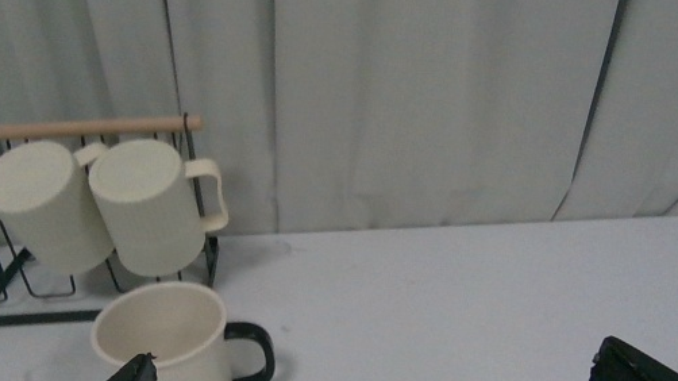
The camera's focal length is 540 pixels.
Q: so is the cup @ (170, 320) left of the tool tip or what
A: Yes.
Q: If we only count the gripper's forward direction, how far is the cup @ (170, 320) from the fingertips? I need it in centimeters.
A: 25.9 centimeters.
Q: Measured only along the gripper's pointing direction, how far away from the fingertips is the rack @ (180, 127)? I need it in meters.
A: 0.388 meters.
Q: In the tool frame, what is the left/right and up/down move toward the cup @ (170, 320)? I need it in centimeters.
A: Left: 11.8 centimeters and down: 20.2 centimeters.
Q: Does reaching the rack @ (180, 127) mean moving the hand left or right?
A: Left.
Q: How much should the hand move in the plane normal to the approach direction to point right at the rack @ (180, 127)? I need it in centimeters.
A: Left: 12.4 centimeters and down: 8.7 centimeters.
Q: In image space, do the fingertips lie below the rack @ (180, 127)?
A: Yes.
